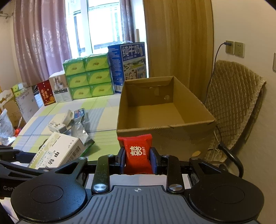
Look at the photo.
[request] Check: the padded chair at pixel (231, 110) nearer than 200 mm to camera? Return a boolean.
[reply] false
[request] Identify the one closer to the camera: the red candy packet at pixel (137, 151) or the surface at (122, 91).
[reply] the red candy packet at pixel (137, 151)
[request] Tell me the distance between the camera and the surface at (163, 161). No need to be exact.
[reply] 95 mm
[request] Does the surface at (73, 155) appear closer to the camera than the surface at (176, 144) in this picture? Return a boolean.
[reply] true
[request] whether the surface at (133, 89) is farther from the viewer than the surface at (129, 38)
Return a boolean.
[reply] false
